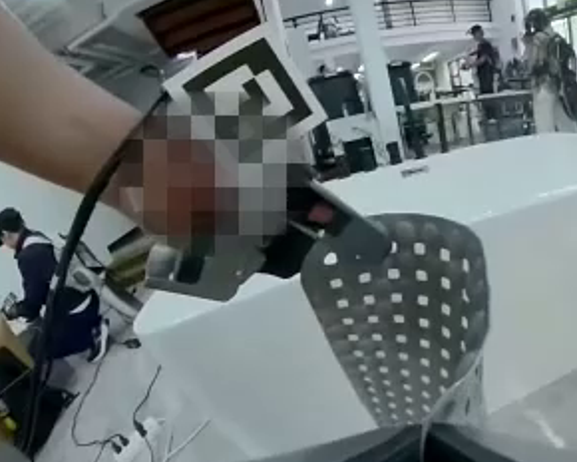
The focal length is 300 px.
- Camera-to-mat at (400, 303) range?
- Depth: 23.9 centimeters.
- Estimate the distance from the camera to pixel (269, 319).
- About 49.1 centimeters.
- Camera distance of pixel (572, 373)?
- Depth: 51.4 centimeters.
